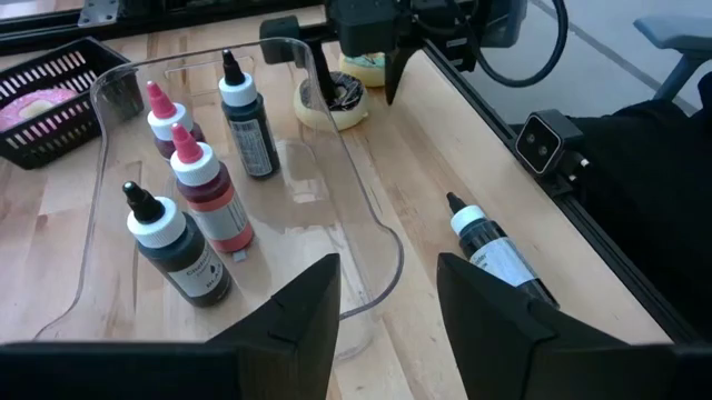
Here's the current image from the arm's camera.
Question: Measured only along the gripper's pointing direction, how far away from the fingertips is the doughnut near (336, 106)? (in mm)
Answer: 293

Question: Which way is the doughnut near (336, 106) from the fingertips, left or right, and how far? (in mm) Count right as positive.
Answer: -35

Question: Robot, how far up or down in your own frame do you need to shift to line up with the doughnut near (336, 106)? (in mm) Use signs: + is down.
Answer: -22

